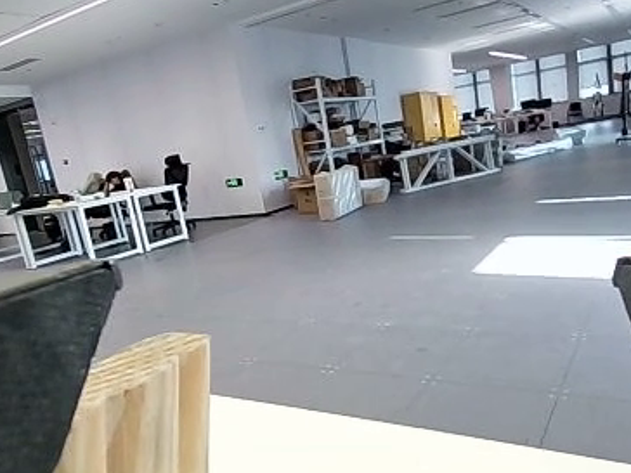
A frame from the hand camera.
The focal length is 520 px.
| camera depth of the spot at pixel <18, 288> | 2.9in |
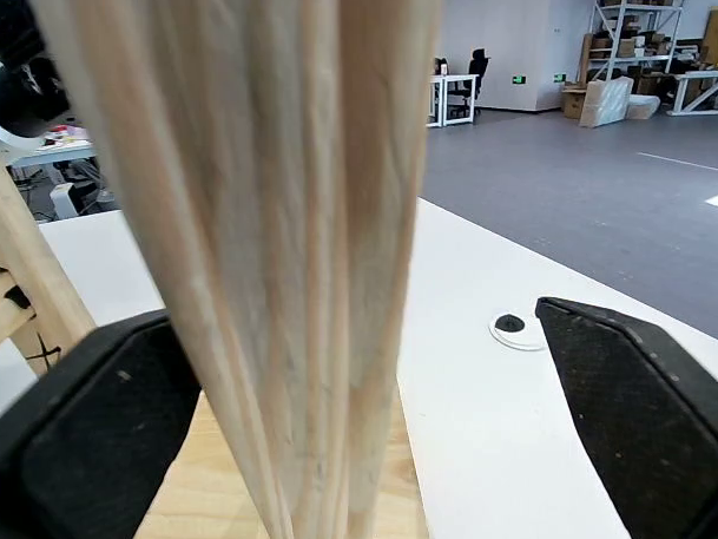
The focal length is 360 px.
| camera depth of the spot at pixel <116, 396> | 2.5in |
